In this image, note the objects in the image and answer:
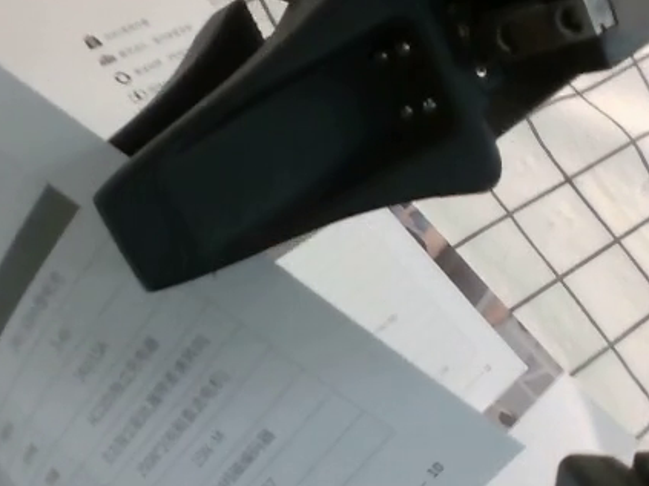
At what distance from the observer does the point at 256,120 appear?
0.174 m

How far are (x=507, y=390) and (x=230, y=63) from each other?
0.861 feet

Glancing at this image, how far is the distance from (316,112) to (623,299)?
1.124 feet

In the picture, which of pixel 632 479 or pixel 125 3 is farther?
pixel 125 3

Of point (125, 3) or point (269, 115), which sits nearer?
point (269, 115)

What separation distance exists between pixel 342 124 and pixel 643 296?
348 millimetres

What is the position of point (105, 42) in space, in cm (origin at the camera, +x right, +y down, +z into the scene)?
(-10.4, -9.5, 44.1)

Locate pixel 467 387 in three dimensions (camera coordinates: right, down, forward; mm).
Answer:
(64, 65, 421)

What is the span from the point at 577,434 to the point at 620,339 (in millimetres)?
60

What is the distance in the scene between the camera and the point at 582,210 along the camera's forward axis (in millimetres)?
493

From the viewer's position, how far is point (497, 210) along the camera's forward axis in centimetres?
47.5

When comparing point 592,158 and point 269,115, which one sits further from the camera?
point 592,158

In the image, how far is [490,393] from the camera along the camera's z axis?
42.4 cm

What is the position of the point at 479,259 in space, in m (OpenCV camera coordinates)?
(0.075, 0.008, 0.454)

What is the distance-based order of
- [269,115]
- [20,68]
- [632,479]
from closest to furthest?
1. [632,479]
2. [269,115]
3. [20,68]

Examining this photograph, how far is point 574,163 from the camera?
19.94 inches

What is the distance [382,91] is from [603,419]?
0.311 metres

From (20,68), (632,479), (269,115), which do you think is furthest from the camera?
(20,68)

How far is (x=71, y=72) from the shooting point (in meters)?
0.427

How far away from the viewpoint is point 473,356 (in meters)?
0.428

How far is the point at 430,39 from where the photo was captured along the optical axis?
0.164 m

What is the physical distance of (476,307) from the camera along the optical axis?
44.0cm

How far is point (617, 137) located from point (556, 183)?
5.5 cm
